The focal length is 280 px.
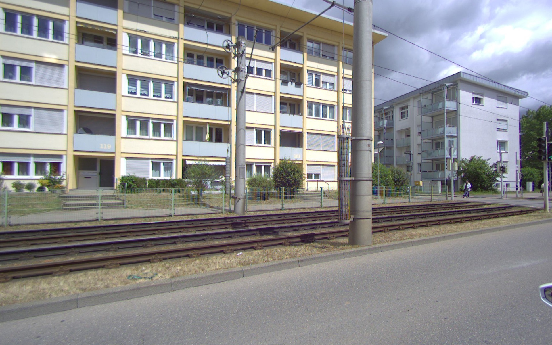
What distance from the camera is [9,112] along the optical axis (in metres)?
16.3

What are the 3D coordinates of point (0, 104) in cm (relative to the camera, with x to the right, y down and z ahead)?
(-1562, -380, 1590)

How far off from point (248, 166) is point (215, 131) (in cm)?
542

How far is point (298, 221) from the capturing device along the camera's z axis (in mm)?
10565

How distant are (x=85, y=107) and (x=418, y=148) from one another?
39.8m

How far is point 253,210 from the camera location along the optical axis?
13.3m

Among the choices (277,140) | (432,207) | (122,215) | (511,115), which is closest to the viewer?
(122,215)

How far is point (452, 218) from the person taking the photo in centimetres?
1129

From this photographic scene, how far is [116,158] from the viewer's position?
1799cm

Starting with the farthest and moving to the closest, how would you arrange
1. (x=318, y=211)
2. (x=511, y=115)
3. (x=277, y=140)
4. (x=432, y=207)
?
(x=511, y=115) → (x=277, y=140) → (x=432, y=207) → (x=318, y=211)

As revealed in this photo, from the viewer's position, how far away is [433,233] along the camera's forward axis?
21.9ft

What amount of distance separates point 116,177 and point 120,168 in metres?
0.73

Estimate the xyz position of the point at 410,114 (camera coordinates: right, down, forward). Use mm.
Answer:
(19674, -8510, 42049)

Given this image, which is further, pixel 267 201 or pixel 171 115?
pixel 171 115

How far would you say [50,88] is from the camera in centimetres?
1678

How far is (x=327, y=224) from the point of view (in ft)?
32.4

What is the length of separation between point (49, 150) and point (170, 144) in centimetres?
676

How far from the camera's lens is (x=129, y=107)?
18.5 meters

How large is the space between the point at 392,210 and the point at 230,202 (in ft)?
27.8

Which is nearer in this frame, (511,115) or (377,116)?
(511,115)

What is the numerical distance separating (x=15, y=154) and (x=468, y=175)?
39884mm

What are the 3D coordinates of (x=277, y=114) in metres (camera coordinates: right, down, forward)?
(-0.02, -4.69, 22.95)
